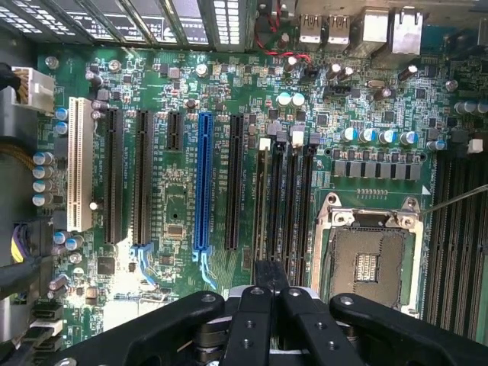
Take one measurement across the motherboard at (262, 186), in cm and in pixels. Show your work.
True size ~ 26.2 cm
Edges: (52, 196), (434, 179)
Size in the image = sqrt((434 - 52)**2 + (196 - 179)**2) = 382 px
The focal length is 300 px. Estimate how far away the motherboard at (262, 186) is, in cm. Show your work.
Depth = focal length * true size / size in the image = 300 * 26.2 / 382 = 20.6 cm
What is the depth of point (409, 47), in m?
0.172
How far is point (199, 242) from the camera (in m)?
0.199
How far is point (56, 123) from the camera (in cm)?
19.8
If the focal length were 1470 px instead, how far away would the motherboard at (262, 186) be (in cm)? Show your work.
Depth = focal length * true size / size in the image = 1470 * 26.2 / 382 = 100.8 cm
